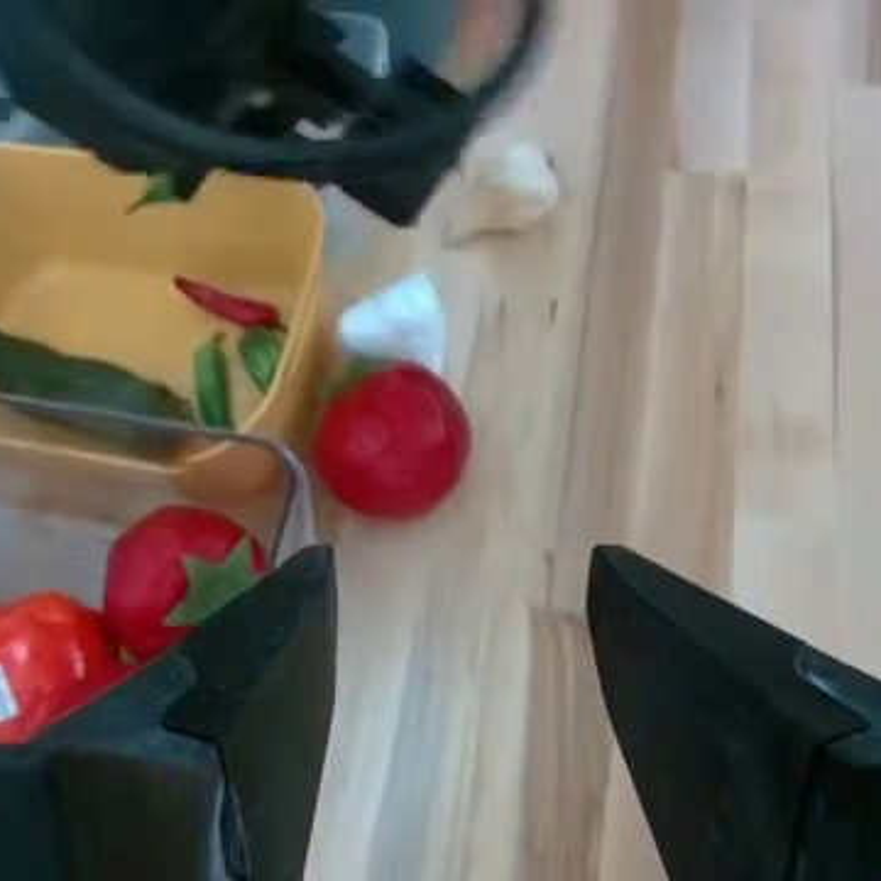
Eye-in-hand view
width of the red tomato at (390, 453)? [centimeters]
6.6 centimeters
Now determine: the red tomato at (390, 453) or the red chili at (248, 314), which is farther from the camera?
The red chili
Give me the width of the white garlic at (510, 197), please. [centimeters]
5.1 centimeters
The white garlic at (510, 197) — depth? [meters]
0.410 meters
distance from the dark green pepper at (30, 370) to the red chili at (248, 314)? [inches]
4.3 inches
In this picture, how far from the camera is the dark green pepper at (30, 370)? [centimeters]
38.6 centimeters
